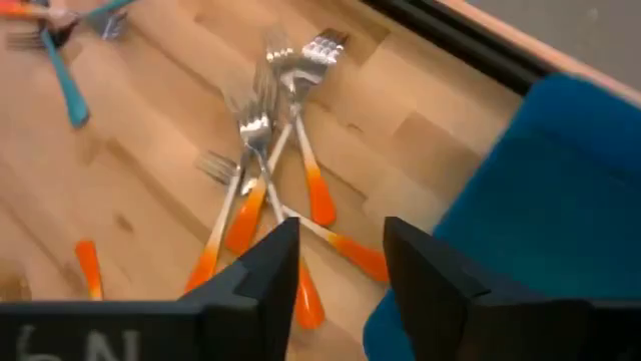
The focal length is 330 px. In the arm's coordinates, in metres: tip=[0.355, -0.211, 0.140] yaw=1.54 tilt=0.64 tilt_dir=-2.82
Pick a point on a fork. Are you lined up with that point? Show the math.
Fork: pixel (368, 259)
Spot straight below the gripper: (378, 248)
Gap right in the image ≈ -0.008 m
Gap up in the image ≈ -0.007 m
Image right, in the arm's axes = (cos(yaw), sin(yaw)) = (cos(1.54), sin(1.54)) = (0.031, 1.000)
Image up, in the arm's axes = (-sin(yaw), cos(yaw)) = (-1.000, 0.031)
Move = gap right * image right + gap up * image up = -0.008 * (0.031, 1.000) + (-0.007) * (-1.000, 0.031) = (0.007, -0.008) m
Goal = tip + move = (0.355, -0.211) + (0.007, -0.008) = (0.362, -0.219) m
Length of the move = sqrt(0.007^2 + (-0.008)^2) = 0.011 m
Lined up (within 0.02 m)? 0.011 < 0.02, so yes
